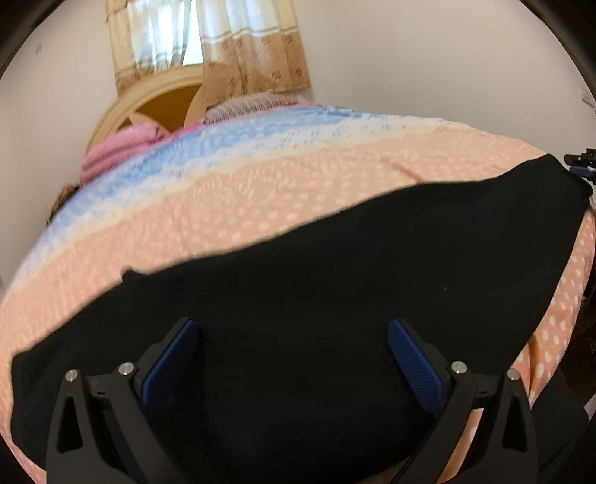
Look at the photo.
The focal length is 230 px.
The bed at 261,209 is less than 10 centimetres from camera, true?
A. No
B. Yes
A. No
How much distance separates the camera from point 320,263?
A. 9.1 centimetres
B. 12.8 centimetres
B. 12.8 centimetres
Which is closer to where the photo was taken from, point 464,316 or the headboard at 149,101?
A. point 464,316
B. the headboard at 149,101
A. point 464,316
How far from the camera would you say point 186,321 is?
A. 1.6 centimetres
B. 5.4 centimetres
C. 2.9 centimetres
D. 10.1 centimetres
D. 10.1 centimetres
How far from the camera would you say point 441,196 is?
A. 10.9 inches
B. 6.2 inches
B. 6.2 inches
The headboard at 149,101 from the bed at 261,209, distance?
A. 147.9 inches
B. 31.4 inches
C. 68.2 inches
C. 68.2 inches
